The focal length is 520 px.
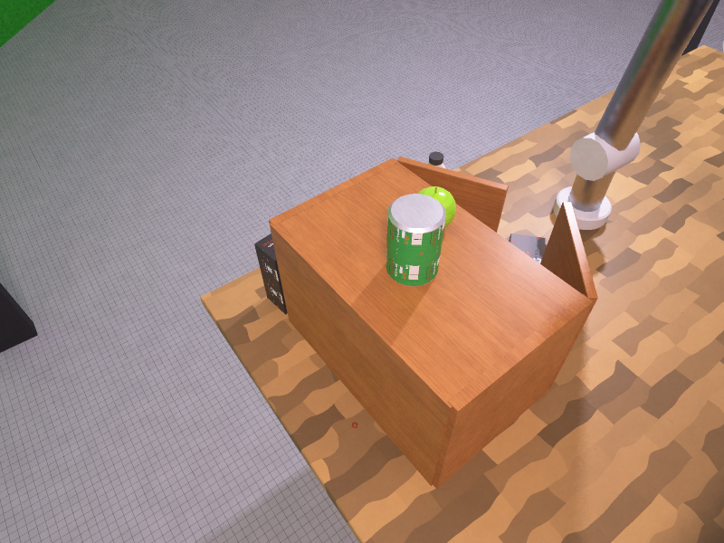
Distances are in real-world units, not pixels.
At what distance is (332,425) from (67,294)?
1.599 metres

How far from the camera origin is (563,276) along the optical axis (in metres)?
0.804

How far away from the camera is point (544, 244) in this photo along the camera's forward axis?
1.077 metres

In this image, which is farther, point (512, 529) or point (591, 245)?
point (591, 245)

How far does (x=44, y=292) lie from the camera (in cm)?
201.0

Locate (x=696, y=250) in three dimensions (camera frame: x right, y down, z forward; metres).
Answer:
(0.715, -0.045, 1.102)

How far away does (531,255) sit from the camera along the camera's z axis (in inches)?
41.60

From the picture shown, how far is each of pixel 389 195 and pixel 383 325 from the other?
259 mm

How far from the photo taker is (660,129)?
1401 millimetres

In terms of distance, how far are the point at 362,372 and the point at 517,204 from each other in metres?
0.639

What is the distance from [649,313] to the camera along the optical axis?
39.08 inches

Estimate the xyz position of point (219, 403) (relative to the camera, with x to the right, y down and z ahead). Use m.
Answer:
(-0.467, 0.431, 1.687)

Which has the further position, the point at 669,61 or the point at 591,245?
the point at 591,245

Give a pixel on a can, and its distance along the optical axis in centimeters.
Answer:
[414, 239], 64.0 centimeters

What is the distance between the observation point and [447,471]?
75.1 cm

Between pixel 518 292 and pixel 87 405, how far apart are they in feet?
5.054

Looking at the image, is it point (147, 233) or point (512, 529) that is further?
point (147, 233)

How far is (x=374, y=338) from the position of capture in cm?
67.8
